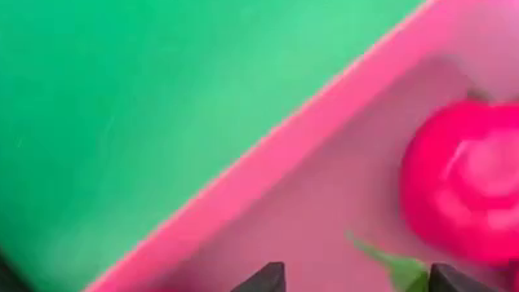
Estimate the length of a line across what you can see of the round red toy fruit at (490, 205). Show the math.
True span ≈ 6.2 cm
Endpoints: (488, 262), (495, 105)
Span in the image = √((495 − 488)² + (262 − 105)²) = 157 px
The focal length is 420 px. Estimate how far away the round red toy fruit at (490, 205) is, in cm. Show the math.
Depth = focal length × true span ÷ span in the image = 420 × 6.2 ÷ 157 = 16.6 cm
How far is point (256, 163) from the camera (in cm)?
21.6
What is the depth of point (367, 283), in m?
0.22
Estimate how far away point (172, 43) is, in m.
0.22
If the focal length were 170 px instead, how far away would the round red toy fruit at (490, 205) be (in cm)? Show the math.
Depth = focal length × true span ÷ span in the image = 170 × 6.2 ÷ 157 = 6.7 cm
